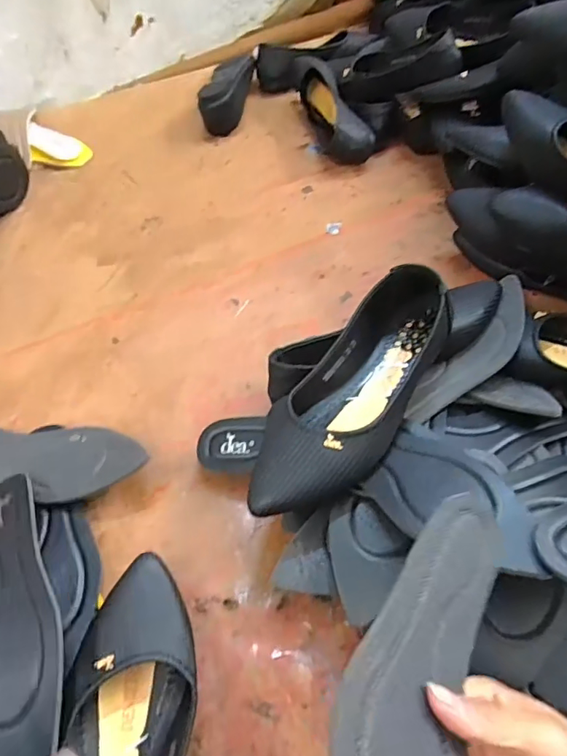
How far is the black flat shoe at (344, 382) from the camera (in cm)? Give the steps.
Opposite edges: (447, 291), (252, 515)
Real span across the view ≈ 24.7 cm
Span in the image = √((447 − 252)² + (515 − 291)²) = 297 px
Focal length ≈ 510 px
Distance from the camera = focal length × real span / span in the image = 510 × 24.7 / 297 = 42.4 cm
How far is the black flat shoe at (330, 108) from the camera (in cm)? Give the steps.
Opposite edges: (304, 72), (365, 161)
Real span across the view ≈ 17.2 cm
Span in the image = √((365 − 304)² + (161 − 72)²) = 108 px
Distance from the camera = focal length × real span / span in the image = 510 × 17.2 / 108 = 81.2 cm
